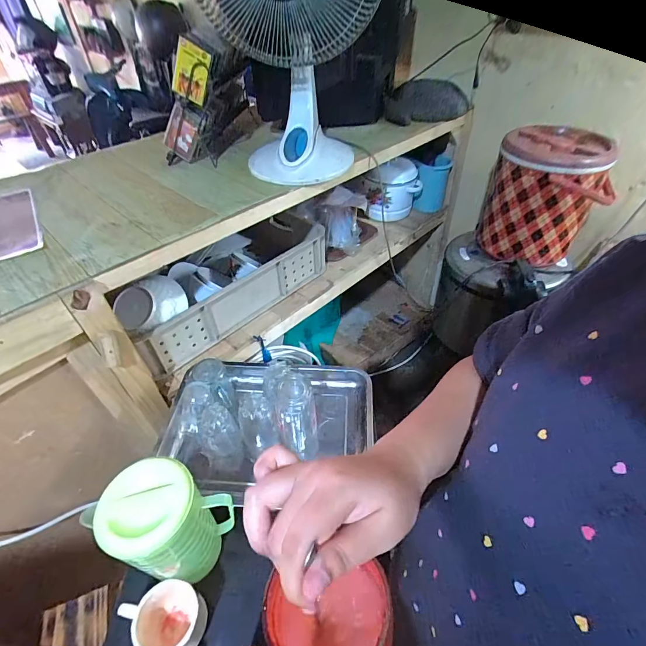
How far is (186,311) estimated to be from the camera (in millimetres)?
784

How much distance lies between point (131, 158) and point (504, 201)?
99.0cm

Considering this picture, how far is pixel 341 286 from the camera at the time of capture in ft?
3.639

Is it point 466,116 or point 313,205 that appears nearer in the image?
point 313,205

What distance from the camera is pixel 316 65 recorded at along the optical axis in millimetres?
738

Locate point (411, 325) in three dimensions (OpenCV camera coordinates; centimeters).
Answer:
(38.3, 0.9, 158.0)

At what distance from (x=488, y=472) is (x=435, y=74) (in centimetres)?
140.6

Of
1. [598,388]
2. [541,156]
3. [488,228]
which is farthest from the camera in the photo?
[488,228]

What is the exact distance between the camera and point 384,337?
1.539 meters

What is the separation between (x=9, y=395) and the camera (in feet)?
1.916

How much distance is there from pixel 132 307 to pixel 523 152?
3.446ft

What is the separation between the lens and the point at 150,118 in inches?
83.63

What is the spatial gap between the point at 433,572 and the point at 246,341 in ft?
2.223

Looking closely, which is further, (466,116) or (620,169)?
(466,116)

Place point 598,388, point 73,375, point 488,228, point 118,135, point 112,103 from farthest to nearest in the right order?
point 118,135, point 112,103, point 488,228, point 73,375, point 598,388

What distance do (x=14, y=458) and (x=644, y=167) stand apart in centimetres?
165.6

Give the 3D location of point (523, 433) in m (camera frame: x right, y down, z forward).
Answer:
(0.131, 0.072, 0.238)

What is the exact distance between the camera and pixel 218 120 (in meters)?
0.900

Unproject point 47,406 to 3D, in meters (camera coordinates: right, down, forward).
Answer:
(-0.486, 0.148, 0.644)

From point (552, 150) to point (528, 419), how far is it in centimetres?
101.4

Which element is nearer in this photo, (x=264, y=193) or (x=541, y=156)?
(x=264, y=193)

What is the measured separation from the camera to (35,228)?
662 mm

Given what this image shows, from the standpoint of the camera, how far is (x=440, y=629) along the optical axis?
277 mm
